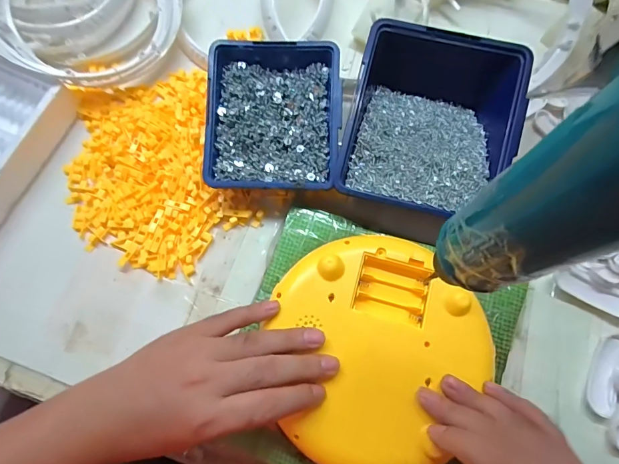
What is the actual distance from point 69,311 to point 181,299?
103 millimetres

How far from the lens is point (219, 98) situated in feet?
1.146

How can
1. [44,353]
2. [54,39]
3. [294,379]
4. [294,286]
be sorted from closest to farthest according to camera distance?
[294,379]
[294,286]
[44,353]
[54,39]

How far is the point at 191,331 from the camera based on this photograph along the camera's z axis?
271 millimetres

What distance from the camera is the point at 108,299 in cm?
34.7

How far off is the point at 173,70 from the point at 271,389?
35.0 centimetres

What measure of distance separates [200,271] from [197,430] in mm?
151

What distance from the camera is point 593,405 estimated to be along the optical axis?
31.8cm

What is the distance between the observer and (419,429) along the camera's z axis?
0.267 metres

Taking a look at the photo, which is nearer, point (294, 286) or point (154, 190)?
point (294, 286)

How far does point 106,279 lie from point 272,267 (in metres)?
0.157

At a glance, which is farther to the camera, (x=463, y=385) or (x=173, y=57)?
(x=173, y=57)

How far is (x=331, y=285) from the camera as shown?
11.65 inches

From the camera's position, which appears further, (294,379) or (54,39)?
(54,39)

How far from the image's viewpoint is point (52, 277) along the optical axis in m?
0.355

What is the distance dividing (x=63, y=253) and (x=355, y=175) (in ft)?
0.948

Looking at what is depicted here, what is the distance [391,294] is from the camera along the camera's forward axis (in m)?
0.307

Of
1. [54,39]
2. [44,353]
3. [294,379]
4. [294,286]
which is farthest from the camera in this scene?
[54,39]

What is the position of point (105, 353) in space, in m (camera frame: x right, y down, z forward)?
(-0.187, 0.111, 0.340)

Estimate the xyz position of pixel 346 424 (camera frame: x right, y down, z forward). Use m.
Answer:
(0.027, 0.142, 0.275)

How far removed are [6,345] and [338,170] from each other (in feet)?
1.118

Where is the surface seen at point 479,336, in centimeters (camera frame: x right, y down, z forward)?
(13.1, 8.0, 28.8)

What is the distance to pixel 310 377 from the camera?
26.0 centimetres
